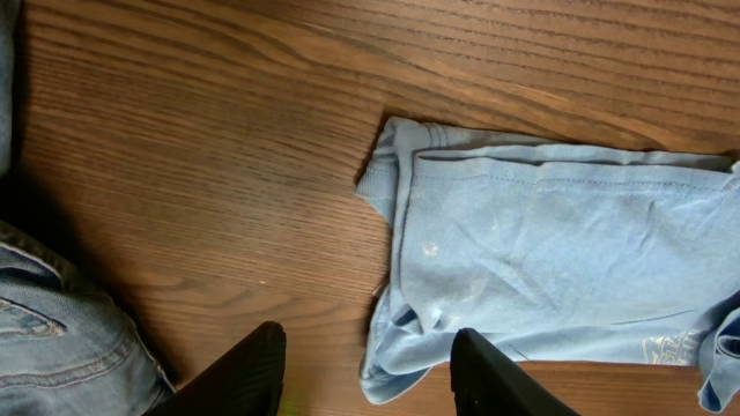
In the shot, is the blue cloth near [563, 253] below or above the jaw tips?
Above

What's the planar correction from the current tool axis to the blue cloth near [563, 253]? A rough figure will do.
Right 0.12 m, down 0.06 m

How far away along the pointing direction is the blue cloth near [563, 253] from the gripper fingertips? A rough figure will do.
0.13 m

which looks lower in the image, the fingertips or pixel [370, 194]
The fingertips

